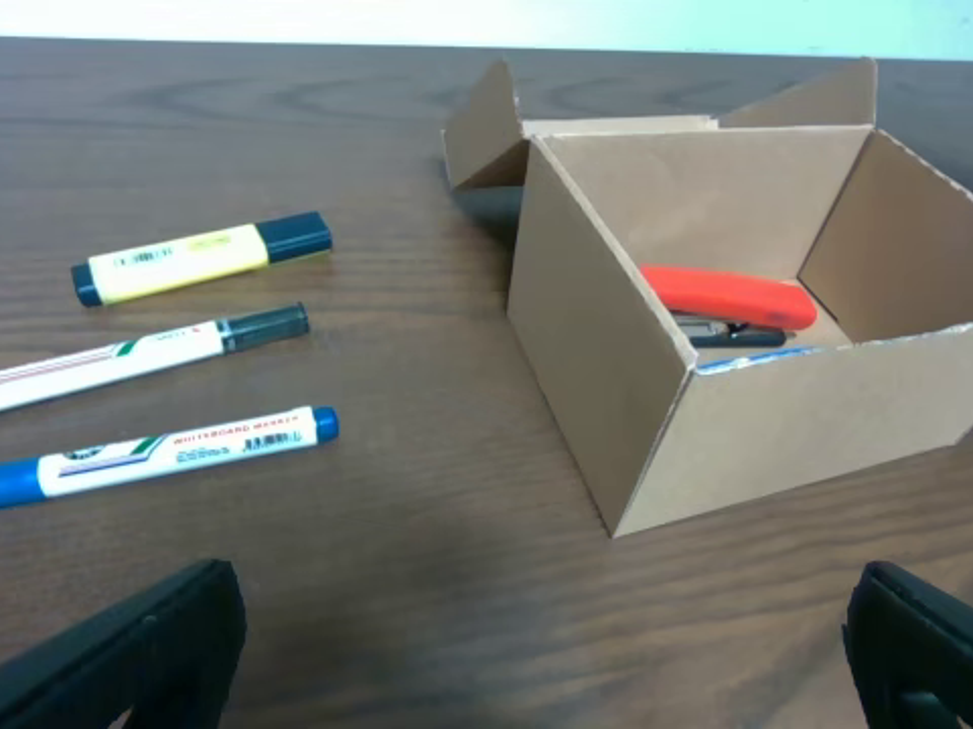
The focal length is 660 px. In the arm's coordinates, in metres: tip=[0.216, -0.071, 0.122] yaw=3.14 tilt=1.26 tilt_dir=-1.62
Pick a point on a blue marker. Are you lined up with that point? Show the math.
Blue marker: pixel (11, 484)
Spot straight below the gripper: below the image
Gap right in the image ≈ -0.164 m
Gap up in the image ≈ 0.085 m
Image right, in the arm's axes = (cos(yaw), sin(yaw)) = (cos(3.14), sin(3.14)) = (-1.000, 0.002)
Image up, in the arm's axes = (-sin(yaw), cos(yaw)) = (-0.002, -1.000)
Move = gap right × image right + gap up × image up = -0.164 × (-1.000, 0.002) + 0.085 × (-0.002, -1.000) = (0.164, -0.085) m
Target = tip + move = (0.216, -0.071) + (0.164, -0.085) = (0.380, -0.156) m
Length of the move = √(0.164² + (-0.085)²) = 0.185 m
Lined up (within 0.02 m)? 0.185 ≥ 0.02, so no
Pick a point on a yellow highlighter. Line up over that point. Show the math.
Yellow highlighter: pixel (126, 274)
Spot straight below the gripper: below the image
Gap right in the image ≈ -0.174 m
Gap up in the image ≈ 0.197 m
Image right, in the arm's axes = (cos(yaw), sin(yaw)) = (cos(3.14), sin(3.14)) = (-1.000, 0.002)
Image up, in the arm's axes = (-sin(yaw), cos(yaw)) = (-0.002, -1.000)
Move = gap right × image right + gap up × image up = -0.174 × (-1.000, 0.002) + 0.197 × (-0.002, -1.000) = (0.174, -0.197) m
Target = tip + move = (0.216, -0.071) + (0.174, -0.197) = (0.390, -0.268) m
Length of the move = √(0.174² + (-0.197)²) = 0.263 m
Lined up to begin with (within 0.02 m)? 0.263 ≥ 0.02, so no
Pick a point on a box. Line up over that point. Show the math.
Box: pixel (771, 191)
Spot straight below the gripper: below the image
Gap right in the image ≈ 0.130 m
Gap up in the image ≈ 0.262 m
Image right, in the arm's axes = (cos(yaw), sin(yaw)) = (cos(3.14), sin(3.14)) = (-1.000, 0.002)
Image up, in the arm's axes = (-sin(yaw), cos(yaw)) = (-0.002, -1.000)
Move = gap right × image right + gap up × image up = 0.130 × (-1.000, 0.002) + 0.262 × (-0.002, -1.000) = (-0.131, -0.262) m
Target = tip + move = (0.216, -0.071) + (-0.131, -0.262) = (0.085, -0.333) m
Length of the move = √((-0.131)² + (-0.262)²) = 0.293 m
Lined up to begin with (within 0.02 m)? 0.293 ≥ 0.02, so no
